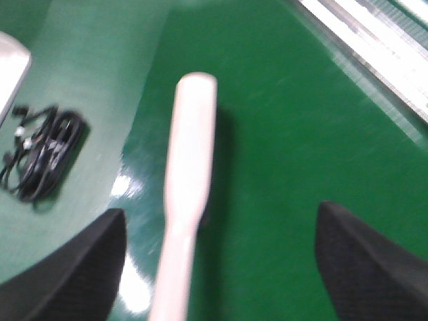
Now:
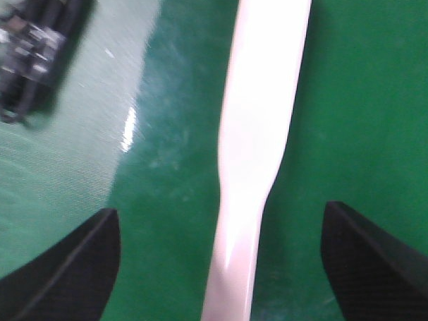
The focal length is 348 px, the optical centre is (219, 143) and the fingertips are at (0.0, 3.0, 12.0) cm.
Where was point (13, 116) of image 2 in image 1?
[31, 197]
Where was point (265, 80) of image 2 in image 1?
[191, 149]
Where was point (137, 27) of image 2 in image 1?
[116, 140]
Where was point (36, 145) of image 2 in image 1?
[42, 223]
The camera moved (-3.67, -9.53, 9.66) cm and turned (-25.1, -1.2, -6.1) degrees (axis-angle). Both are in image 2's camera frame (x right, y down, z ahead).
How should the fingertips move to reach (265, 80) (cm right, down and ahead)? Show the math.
Match in image 1: (191, 149)
Lens distortion: small
Without the rotation = (191, 149) rotated by (25.1, 1.2, 6.1) degrees = (204, -15)
Disparity in y = -15 - 80 = -95 px
Pixels from centre = -15 - 143 = -158 px
Depth = (focal length * move down - pixels from centre * move ahead) / disparity = (348 * (-9.53) - (-158) * 9.66) / (-95) = (-3316.44 - (-1526.28)) / (-95) = -1790.16 / (-95) = 18.8 cm
Right of the camera = (x - centre x) * depth / focal length = (265 - 219) * 18.8 / 348 = 2.5 cm
Down from the camera = (y - centre y) * depth / focal length = (80 - 143) * 18.8 / 348 = -3.4 cm
Offset = (right, down, depth) - fingertips = (2.5, -3.4, 18.8) - (0.0, 3.0, 12.0) = (2.5, -6.4, 6.8) cm
Between the fingers? no
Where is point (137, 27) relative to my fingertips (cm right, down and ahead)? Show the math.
Match in image 1: (116, 140)
Lens distortion: small
Without the rotation = (116, 140) rotated by (25.1, 1.2, 6.1) degrees = (122, -35)
Disparity in y = -35 - 27 = -62 px
Pixels from centre = -35 - 143 = -178 px
Depth = (focal length * move down - pixels from centre * move ahead) / disparity = (348 * (-9.53) - (-178) * 9.66) / (-62) = (-3316.44 - (-1719.48)) / (-62) = -1596.96 / (-62) = 25.8 cm
Right of the camera = (x - centre x) * depth / focal length = (137 - 219) * 25.8 / 348 = -6.1 cm
Down from the camera = (y - centre y) * depth / focal length = (27 - 143) * 25.8 / 348 = -8.6 cm
Offset = (right, down, depth) - fingertips = (-6.1, -8.6, 25.8) - (0.0, 3.0, 12.0) = (-6.1, -11.6, 13.8) cm
Between the fingers? no
